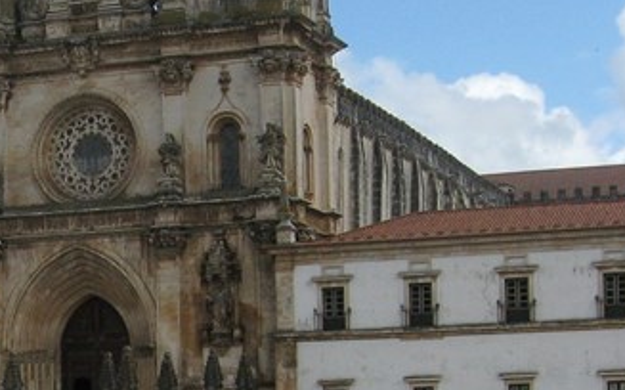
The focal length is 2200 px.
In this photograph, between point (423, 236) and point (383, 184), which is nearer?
point (423, 236)

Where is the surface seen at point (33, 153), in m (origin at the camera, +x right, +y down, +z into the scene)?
(-8.80, -1.29, 69.02)

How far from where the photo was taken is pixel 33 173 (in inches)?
2716

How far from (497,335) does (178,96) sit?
42.3ft

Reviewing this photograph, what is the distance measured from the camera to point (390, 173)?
78262mm

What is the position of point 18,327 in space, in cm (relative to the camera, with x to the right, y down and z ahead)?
(-916, 414, 6819)

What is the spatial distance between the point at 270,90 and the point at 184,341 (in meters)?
7.95

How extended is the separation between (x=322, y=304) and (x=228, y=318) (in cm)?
337

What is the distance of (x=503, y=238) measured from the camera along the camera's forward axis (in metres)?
61.8

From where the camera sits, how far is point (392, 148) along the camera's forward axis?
78.6 metres

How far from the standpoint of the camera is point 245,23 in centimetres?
6653

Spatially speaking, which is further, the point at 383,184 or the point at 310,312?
the point at 383,184

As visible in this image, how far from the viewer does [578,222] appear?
62.0 meters

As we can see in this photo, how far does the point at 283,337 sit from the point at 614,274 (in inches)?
383

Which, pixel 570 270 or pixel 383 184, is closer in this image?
pixel 570 270

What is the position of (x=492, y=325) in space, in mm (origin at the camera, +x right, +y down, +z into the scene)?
(5003, 3646, 61784)

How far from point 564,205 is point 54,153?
16.2 meters

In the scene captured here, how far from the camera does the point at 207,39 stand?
220 ft

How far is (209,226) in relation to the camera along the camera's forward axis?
66.3m

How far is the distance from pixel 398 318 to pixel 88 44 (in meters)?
13.8

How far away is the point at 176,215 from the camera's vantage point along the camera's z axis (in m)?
66.4
